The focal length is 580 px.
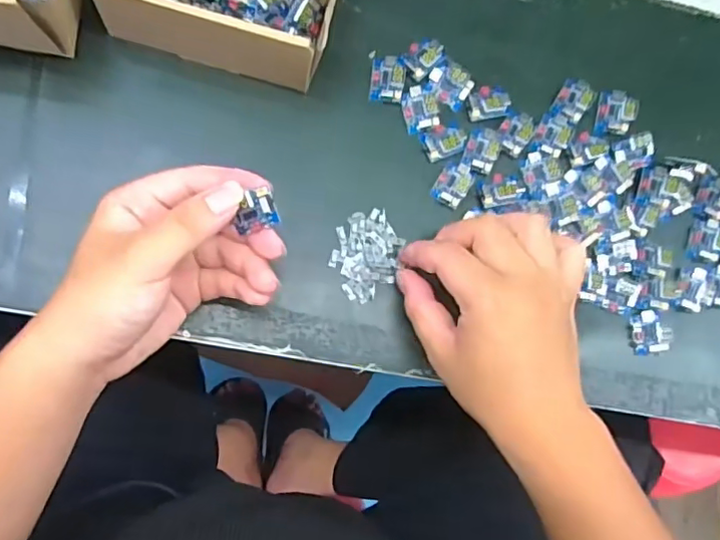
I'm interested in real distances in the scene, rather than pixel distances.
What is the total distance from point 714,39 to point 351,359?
37.2 cm

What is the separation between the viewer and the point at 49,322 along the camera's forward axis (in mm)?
295

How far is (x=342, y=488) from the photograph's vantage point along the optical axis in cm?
80.3

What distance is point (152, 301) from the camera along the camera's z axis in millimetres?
300

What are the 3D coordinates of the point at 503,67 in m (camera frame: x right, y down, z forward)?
(0.102, -0.142, 0.447)

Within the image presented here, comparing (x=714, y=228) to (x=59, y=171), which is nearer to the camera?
(x=59, y=171)

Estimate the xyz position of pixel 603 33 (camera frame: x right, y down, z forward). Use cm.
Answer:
(17.5, -16.8, 45.9)

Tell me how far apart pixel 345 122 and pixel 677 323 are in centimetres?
27.7

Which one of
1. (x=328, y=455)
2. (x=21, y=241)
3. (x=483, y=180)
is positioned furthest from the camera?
(x=328, y=455)

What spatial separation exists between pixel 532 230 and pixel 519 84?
0.447ft

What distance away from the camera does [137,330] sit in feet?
0.992

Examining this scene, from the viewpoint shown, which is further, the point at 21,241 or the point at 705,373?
the point at 705,373

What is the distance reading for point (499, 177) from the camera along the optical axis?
0.421 metres

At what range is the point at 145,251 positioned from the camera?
288mm

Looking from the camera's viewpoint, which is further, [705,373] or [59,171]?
[705,373]

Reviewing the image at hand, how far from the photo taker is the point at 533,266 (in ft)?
1.131

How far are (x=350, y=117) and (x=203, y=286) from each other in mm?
165

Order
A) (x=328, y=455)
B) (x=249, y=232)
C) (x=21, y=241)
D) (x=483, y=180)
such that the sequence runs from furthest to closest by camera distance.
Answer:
(x=328, y=455)
(x=483, y=180)
(x=21, y=241)
(x=249, y=232)

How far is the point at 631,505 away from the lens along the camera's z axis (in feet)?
1.101

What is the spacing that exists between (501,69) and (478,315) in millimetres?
207

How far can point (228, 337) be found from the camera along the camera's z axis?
1.214 ft

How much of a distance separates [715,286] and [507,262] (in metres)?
0.202

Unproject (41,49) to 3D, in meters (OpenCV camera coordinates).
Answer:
(-0.200, -0.136, 0.372)
